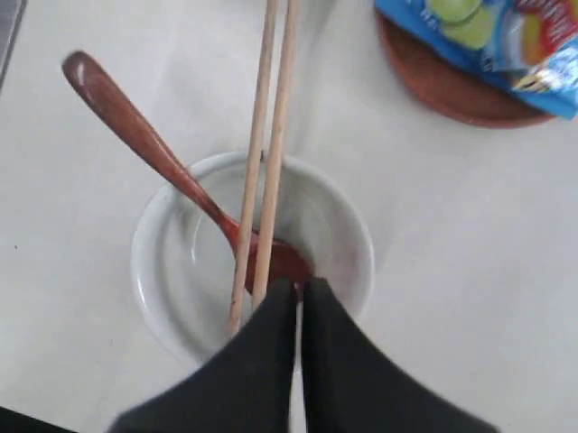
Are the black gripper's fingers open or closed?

Closed or nearly closed

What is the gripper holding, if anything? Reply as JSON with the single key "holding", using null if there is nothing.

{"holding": null}

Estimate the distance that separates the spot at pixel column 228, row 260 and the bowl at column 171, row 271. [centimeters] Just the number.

3.6

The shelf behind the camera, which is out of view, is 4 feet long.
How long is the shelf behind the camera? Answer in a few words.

4 feet

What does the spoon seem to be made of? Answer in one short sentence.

The spoon seems to be made of wood.

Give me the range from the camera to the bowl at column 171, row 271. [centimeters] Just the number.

26.4

